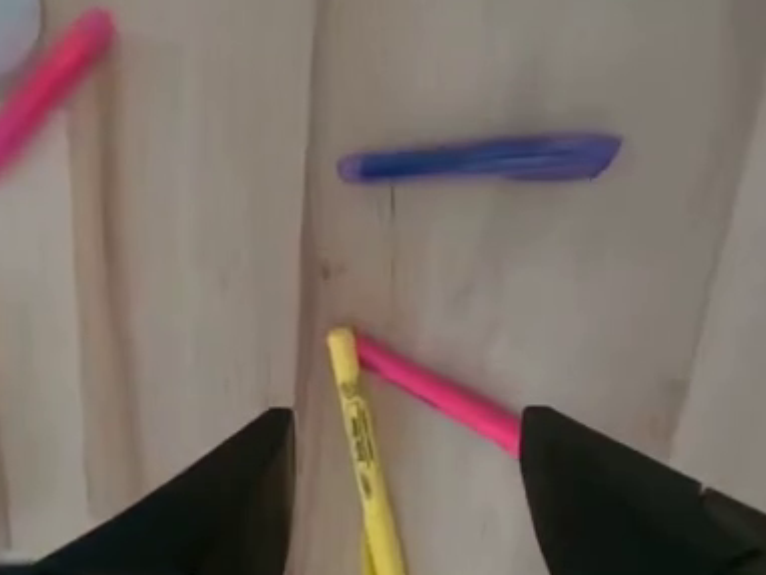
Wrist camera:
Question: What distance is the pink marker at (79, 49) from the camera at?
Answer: 227 millimetres

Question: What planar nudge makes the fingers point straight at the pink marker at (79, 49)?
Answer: left: 107 millimetres, up: 71 millimetres

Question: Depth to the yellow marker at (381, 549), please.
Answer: 253 millimetres

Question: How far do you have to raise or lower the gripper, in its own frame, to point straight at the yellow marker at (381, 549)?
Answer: down: 112 millimetres

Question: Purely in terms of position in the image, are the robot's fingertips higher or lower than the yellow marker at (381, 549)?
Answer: higher

